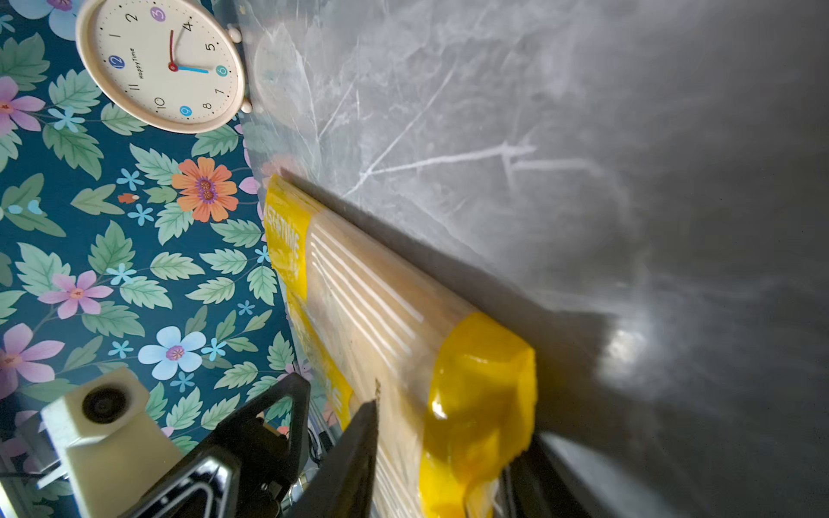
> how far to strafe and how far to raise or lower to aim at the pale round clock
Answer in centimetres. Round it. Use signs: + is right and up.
(-27, +12)
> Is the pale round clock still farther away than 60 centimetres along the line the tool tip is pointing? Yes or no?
no
